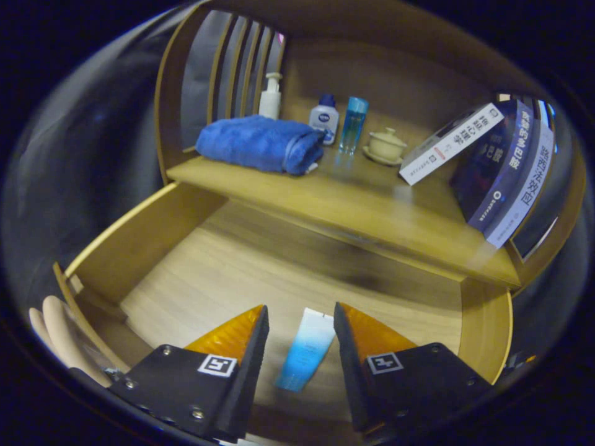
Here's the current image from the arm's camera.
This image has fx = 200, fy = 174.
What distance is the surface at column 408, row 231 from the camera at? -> Roughly 19.1 centimeters.
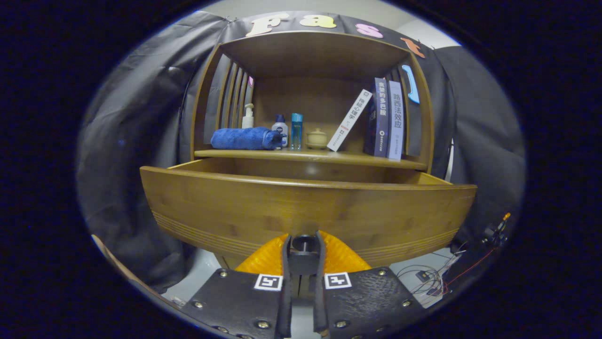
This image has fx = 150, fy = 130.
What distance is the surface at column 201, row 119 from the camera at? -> Roughly 28.1 centimeters.
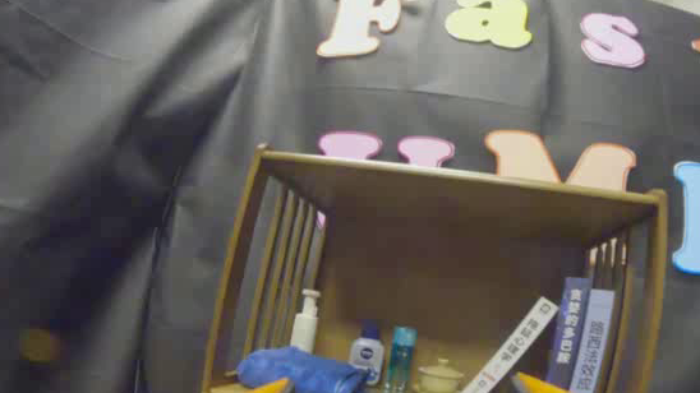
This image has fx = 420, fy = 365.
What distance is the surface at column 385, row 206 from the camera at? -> Roughly 71.2 centimeters.
